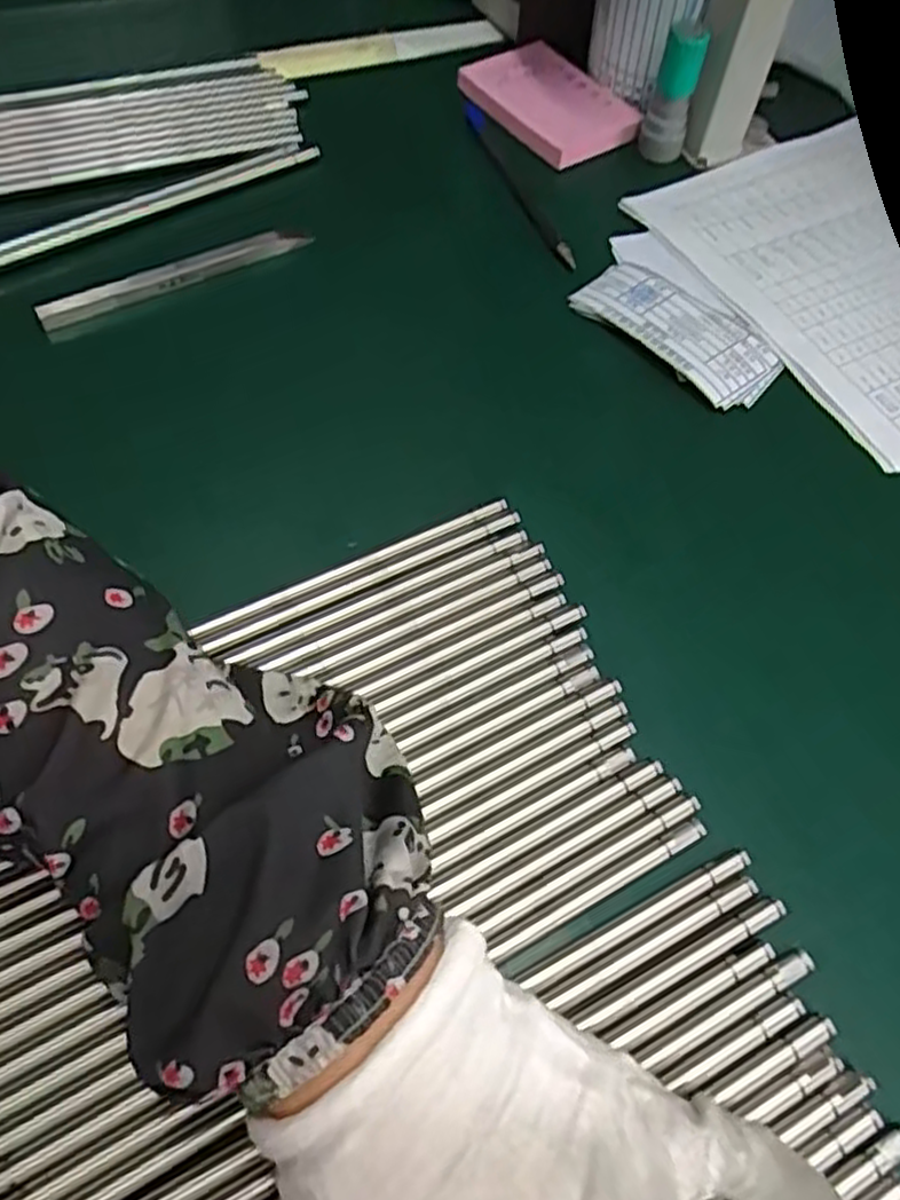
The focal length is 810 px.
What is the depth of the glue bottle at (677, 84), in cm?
45.0
